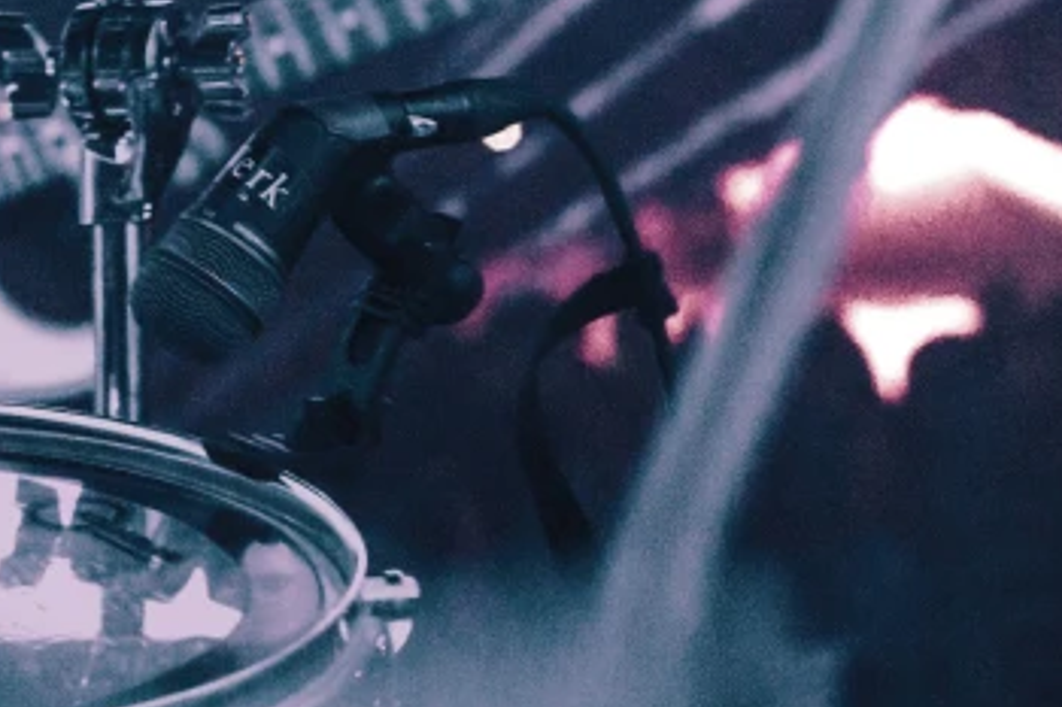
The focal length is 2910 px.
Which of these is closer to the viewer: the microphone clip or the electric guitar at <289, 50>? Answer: Looks like the microphone clip.
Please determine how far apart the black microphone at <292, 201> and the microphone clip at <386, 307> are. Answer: 0.3ft or so.
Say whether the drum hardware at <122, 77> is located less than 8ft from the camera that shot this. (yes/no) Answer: Yes
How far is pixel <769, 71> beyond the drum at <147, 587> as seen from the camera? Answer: Pixel <769, 71> is farther by 2.8ft.
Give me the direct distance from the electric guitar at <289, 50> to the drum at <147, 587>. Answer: Estimated: 2.6ft.
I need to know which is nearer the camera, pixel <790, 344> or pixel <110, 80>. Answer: Pixel <110, 80> is closer.
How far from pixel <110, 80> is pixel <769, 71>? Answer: Roughly 2.5ft in a straight line.
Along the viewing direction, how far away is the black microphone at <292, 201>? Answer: It's roughly 4.2ft from the lens.
